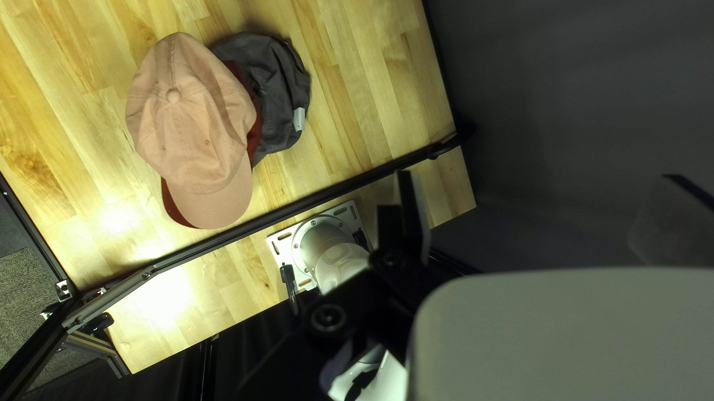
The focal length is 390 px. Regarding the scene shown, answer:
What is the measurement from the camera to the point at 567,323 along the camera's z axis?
0.220ft

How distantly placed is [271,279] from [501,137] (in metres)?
0.499

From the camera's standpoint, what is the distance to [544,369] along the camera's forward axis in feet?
0.198

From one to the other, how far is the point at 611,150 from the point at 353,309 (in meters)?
0.559

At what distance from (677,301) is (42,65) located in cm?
75.7

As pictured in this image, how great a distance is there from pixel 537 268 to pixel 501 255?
0.331 ft

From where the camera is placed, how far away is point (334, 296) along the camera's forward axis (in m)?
0.099

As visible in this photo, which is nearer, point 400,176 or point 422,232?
point 422,232

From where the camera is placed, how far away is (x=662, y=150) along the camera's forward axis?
46.5cm

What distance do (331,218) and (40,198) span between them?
1.488 feet

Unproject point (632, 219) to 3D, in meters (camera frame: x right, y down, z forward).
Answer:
(0.378, 0.021, 0.537)

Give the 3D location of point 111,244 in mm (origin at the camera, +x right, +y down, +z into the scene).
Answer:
(-401, 65, 643)

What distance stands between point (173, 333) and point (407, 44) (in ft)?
2.250

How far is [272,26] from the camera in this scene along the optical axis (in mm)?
663

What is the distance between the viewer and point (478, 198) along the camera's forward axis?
857mm

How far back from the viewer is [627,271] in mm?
77

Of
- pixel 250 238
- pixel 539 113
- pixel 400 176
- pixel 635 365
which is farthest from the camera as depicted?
pixel 250 238

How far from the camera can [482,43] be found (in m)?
0.653

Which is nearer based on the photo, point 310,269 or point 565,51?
point 565,51

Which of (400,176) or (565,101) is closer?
(400,176)

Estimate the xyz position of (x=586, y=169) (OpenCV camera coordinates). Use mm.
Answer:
(337, -51, 576)

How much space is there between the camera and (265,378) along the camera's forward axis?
83mm

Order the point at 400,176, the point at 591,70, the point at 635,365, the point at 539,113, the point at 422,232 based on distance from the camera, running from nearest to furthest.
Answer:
the point at 635,365, the point at 422,232, the point at 400,176, the point at 591,70, the point at 539,113
